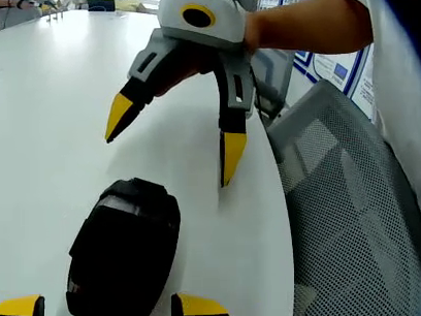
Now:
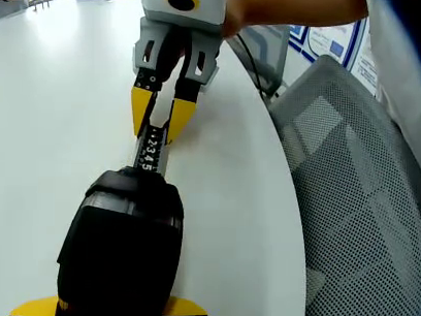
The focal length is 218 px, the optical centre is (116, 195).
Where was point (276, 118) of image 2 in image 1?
[273, 138]
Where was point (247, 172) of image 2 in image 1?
[241, 188]
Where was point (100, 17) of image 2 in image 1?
[112, 32]
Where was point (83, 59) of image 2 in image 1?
[93, 74]
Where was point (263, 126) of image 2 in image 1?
[260, 146]
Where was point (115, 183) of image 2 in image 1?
[125, 189]
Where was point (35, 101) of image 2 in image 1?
[46, 111]
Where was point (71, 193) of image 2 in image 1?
[77, 199]
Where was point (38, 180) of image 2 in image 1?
[47, 185]
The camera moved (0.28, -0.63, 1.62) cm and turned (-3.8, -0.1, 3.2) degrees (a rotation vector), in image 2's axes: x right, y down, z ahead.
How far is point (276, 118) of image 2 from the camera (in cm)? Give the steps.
In image 1: (273, 138)
Lens distortion: too large to triangulate
Depth ≈ 27.4 cm
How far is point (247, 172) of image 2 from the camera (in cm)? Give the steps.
In image 1: (241, 188)
Lens distortion: too large to triangulate
Depth ≈ 20.5 cm
